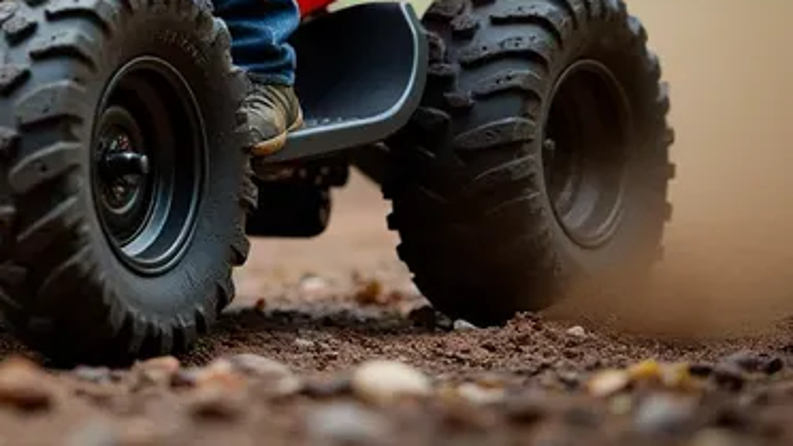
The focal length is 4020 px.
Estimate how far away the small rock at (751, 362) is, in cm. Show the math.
Opposite edges: (722, 358), (782, 367)
True span ≈ 12.4 cm
Span in pixels = √((782 - 722)² + (367 - 358)²) = 61 px
Distance from the camera = focal length × true span / span in pixels = 4020 × 12.4 / 61 = 817.2 cm
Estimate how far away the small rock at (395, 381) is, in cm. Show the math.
Opposite edges: (350, 388), (425, 373)
True span ≈ 13.8 cm
Span in pixels = √((425 - 350)² + (388 - 373)²) = 76 px
Distance from the camera = focal length × true span / span in pixels = 4020 × 13.8 / 76 = 729.9 cm
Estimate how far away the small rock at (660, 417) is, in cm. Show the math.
Opposite edges: (633, 415), (695, 415)
True span ≈ 10.2 cm
Span in pixels = 695 - 633 = 62 px
Distance from the camera = focal length × true span / span in pixels = 4020 × 10.2 / 62 = 661.4 cm
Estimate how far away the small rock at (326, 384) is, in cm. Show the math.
Opposite edges: (300, 390), (350, 382)
True span ≈ 9.1 cm
Span in pixels = √((350 - 300)² + (390 - 382)²) = 51 px
Distance from the camera = focal length × true span / span in pixels = 4020 × 9.1 / 51 = 717.3 cm
